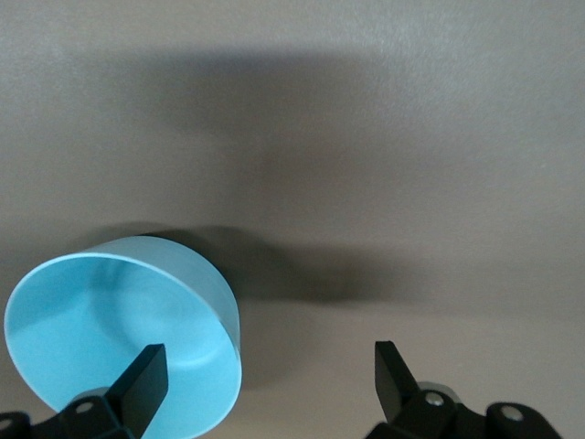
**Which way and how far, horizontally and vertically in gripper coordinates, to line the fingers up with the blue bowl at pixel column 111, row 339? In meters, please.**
The sideways and vertical offset from the gripper's axis to the blue bowl at pixel column 111, row 339 is 0.104 m to the left and 0.022 m down.

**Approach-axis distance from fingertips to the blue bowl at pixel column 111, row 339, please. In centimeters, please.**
In the pointing direction, the distance still to close between the jaws and the blue bowl at pixel column 111, row 339 is 5.6 cm.

